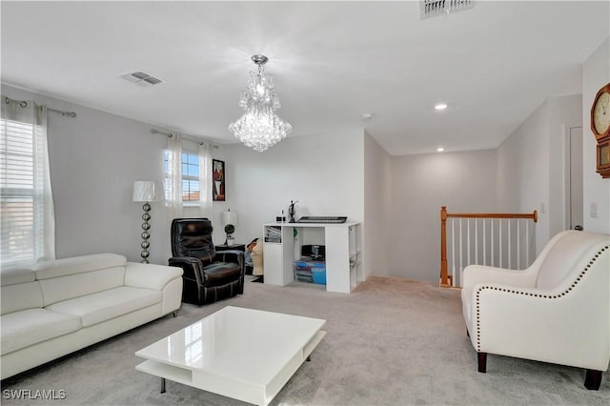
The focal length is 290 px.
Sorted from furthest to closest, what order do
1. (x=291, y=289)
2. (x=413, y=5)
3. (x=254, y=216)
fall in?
(x=254, y=216)
(x=291, y=289)
(x=413, y=5)

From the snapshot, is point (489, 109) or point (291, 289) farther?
point (291, 289)

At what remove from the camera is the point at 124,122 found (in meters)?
3.93

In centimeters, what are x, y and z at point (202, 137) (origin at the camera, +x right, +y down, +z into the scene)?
(-179, -114, 513)

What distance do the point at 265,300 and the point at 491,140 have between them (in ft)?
16.1

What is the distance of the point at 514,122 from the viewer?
4273 mm

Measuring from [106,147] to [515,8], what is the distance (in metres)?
4.26

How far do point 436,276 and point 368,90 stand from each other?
5179mm

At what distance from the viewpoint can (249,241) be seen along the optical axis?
5590 millimetres

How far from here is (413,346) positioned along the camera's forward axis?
247 cm

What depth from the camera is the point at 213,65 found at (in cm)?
248

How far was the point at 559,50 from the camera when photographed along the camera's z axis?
7.45 ft

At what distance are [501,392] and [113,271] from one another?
11.7 feet

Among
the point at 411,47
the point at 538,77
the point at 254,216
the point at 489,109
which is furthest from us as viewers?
the point at 254,216

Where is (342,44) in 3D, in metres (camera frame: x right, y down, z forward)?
(0.28, -1.16, 2.16)

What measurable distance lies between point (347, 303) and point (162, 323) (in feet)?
6.83

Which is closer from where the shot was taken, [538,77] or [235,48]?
[235,48]

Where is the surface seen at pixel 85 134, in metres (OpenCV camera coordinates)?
(-2.61, -0.81, 3.49)

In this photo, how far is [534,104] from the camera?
3490mm

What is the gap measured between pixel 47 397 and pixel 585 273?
11.3 ft

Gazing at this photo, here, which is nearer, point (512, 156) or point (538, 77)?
point (538, 77)

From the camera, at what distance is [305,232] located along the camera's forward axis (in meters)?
5.07

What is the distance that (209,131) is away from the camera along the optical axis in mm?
4676
